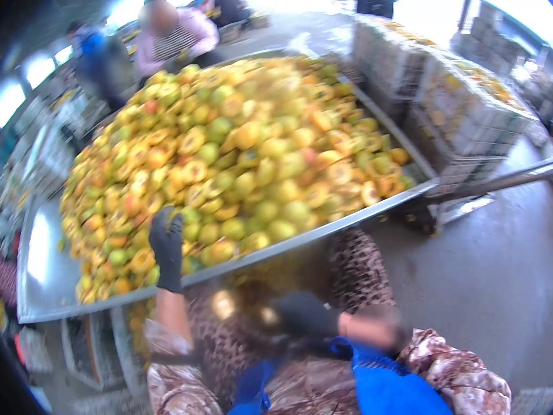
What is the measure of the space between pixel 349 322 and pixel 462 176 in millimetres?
849

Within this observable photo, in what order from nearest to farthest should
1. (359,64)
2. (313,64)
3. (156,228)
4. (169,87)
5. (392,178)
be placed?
(156,228) < (392,178) < (169,87) < (313,64) < (359,64)

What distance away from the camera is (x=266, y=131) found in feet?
1.676

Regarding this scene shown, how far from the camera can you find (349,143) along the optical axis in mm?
513

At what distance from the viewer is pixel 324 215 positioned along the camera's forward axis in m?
0.477

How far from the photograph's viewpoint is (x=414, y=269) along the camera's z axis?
0.801m

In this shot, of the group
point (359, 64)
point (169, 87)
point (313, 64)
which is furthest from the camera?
point (359, 64)

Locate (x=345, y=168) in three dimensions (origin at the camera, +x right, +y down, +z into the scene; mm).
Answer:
(173, -98, 509)

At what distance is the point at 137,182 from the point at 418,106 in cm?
104.4

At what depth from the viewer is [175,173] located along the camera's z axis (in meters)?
0.517

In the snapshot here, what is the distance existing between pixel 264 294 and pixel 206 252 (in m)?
0.299

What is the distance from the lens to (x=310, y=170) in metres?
0.508

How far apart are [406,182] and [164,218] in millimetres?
621

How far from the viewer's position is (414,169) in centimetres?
69.4

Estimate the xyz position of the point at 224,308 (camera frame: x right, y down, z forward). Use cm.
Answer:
(-8.0, 14.8, 28.2)

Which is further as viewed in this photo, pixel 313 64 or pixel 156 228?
pixel 313 64

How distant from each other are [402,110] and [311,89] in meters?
0.480

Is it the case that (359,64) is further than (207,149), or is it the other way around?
(359,64)

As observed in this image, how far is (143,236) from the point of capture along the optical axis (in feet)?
1.598

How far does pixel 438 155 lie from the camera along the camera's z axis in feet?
2.151

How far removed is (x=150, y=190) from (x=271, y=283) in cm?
47.7

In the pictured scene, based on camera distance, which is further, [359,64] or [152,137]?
[359,64]

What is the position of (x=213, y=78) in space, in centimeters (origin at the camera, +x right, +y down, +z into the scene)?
(-19.4, -37.8, 52.4)
